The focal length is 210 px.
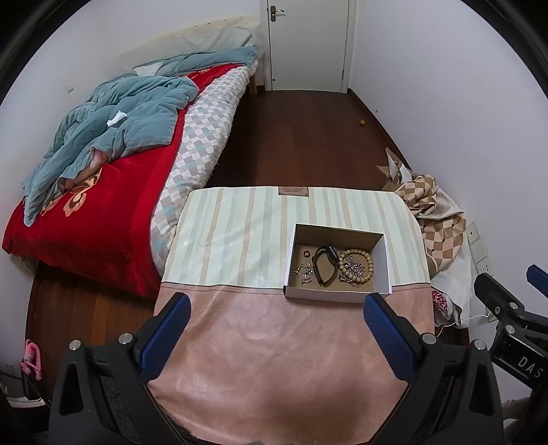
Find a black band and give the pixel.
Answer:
(325,264)

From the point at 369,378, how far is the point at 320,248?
269mm

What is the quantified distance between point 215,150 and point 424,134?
1114 mm

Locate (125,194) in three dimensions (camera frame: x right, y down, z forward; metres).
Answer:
(-0.399, -0.101, 0.448)

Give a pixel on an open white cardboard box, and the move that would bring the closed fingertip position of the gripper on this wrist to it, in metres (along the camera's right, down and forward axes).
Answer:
(383, 261), offset (0.194, 0.018, 0.213)

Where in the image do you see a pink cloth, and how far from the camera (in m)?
[274, 359], 0.310 m

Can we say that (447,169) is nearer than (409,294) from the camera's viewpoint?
No

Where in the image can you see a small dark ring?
(306, 253)

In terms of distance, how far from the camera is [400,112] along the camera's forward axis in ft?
3.530

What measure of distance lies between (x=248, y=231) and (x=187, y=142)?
412mm

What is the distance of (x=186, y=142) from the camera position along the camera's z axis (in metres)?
0.608

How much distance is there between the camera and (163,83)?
2.353 feet

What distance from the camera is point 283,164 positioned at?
1.222 meters

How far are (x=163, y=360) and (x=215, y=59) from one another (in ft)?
6.100

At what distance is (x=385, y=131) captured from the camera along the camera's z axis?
133.8cm

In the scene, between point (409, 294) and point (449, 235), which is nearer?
point (409, 294)

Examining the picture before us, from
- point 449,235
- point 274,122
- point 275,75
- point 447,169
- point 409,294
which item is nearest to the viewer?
point 409,294

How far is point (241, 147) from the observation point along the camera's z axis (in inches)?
52.30

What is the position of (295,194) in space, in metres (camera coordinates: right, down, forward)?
(0.047, -0.090, 0.498)

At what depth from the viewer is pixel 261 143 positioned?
53.13 inches

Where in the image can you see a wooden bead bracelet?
[356,253]

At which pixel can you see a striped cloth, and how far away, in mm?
(239, 232), 445 mm

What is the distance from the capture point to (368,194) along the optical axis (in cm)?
49.5
